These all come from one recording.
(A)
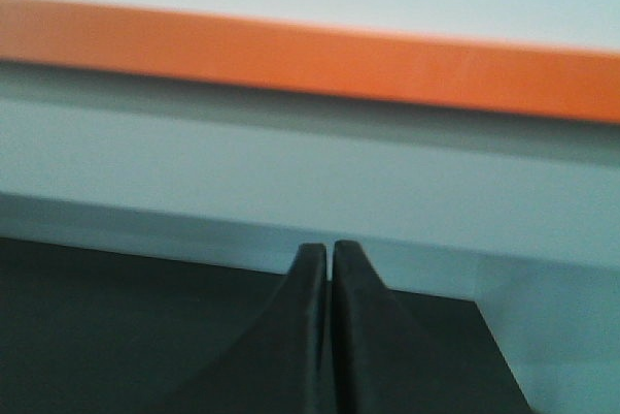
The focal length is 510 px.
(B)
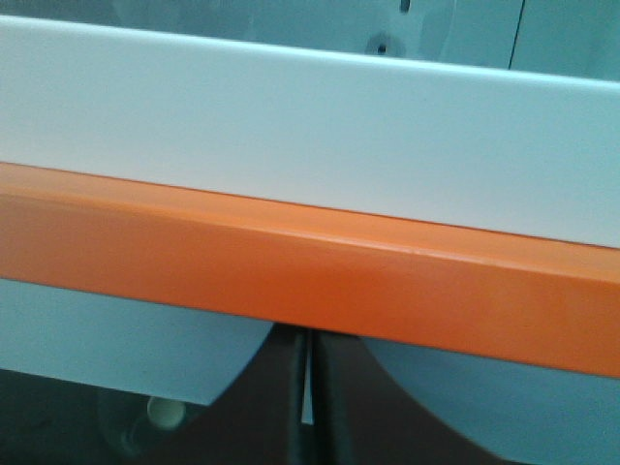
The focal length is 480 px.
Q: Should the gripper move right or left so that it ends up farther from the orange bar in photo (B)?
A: Left.
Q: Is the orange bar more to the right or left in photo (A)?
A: Right.
